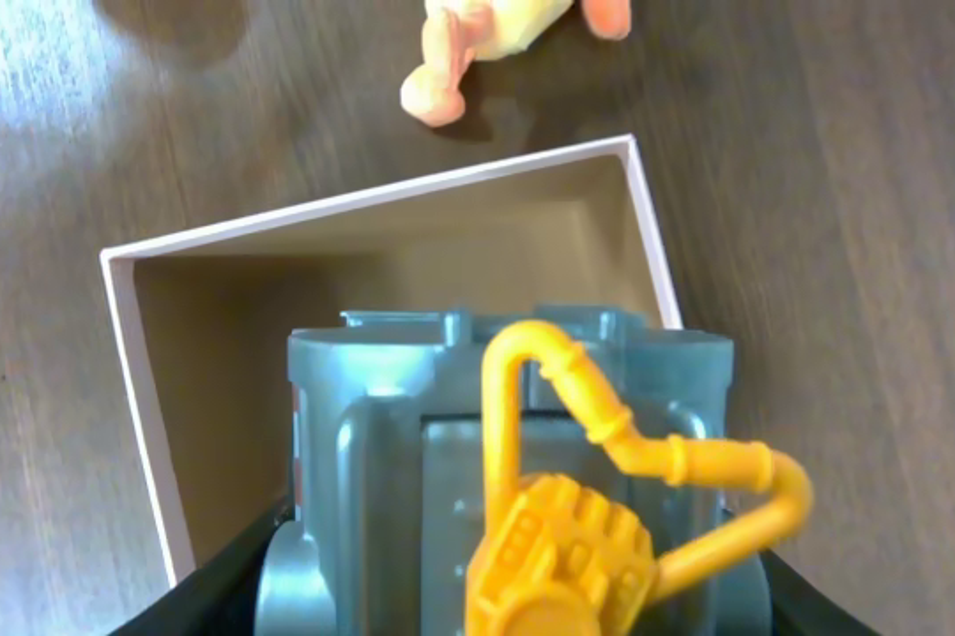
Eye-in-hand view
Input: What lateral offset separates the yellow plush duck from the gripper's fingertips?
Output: Roughly 5mm left.
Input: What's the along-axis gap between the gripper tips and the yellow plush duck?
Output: That'd be 215mm.
